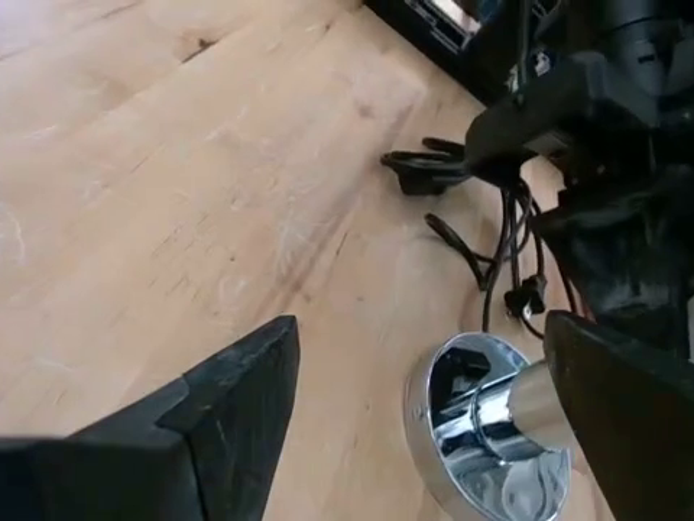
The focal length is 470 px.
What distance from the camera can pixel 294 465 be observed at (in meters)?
0.19

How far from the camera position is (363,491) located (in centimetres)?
20.0

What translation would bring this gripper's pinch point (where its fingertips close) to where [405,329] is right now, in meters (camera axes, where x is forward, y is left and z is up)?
(0.152, -0.016, -0.019)

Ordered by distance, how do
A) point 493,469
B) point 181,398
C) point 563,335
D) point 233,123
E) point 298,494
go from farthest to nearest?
point 233,123, point 493,469, point 298,494, point 563,335, point 181,398

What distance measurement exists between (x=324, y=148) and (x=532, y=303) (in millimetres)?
172

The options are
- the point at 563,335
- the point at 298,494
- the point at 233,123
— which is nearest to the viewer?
the point at 563,335

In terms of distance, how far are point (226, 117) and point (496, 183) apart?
0.536 ft

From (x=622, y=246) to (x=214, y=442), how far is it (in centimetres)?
15.3

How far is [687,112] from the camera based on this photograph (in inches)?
5.95

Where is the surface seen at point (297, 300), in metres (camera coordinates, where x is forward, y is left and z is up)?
(0.234, 0.024, -0.019)

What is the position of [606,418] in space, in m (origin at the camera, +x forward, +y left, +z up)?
(0.081, -0.046, -0.028)

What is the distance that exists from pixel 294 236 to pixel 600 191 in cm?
14.9

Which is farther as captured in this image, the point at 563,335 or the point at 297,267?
the point at 297,267

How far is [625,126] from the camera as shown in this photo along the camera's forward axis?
0.472 ft

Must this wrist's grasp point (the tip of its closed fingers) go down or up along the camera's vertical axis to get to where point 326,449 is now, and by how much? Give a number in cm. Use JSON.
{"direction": "down", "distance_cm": 6.2}

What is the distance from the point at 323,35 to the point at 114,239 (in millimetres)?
258

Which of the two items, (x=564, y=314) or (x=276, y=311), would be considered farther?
(x=276, y=311)

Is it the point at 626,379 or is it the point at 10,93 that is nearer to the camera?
the point at 626,379

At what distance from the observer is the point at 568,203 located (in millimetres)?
177

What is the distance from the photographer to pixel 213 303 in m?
0.21

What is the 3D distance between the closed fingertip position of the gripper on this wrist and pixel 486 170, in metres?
0.09

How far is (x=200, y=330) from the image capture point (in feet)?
0.66

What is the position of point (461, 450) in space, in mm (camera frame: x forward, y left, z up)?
(218, -54, -89)

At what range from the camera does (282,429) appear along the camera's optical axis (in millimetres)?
100

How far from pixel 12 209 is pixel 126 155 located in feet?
0.18

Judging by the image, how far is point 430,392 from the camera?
0.23 meters

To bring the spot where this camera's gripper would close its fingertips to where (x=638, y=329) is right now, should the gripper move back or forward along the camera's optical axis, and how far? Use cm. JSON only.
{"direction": "forward", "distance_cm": 4.7}
